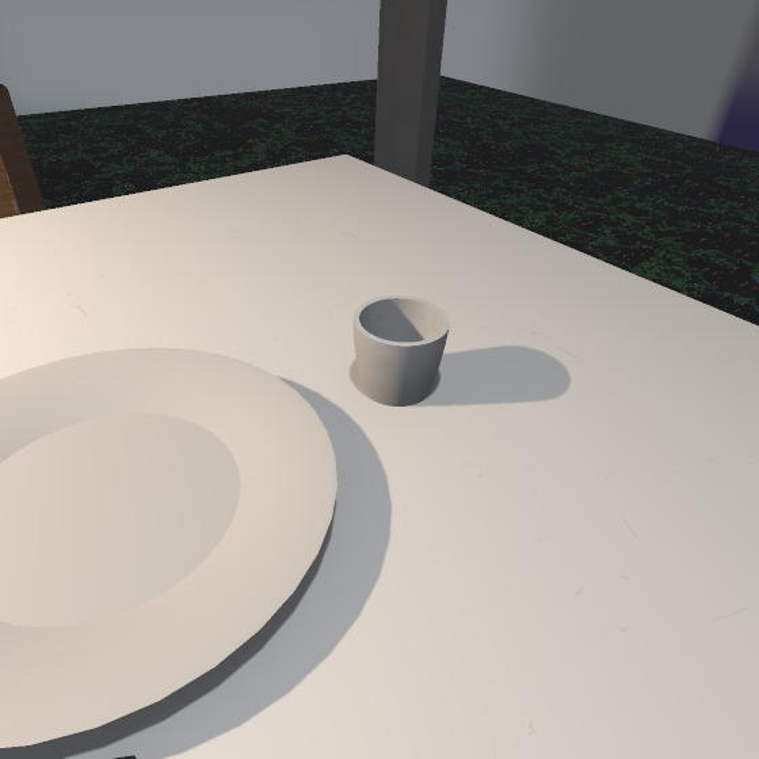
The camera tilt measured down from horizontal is 37°.
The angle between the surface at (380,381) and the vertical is 8°.
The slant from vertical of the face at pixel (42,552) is 90°.
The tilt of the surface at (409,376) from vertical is 7°.
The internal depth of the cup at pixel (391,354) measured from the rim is 1.6 in.
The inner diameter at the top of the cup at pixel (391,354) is 2.0 in.
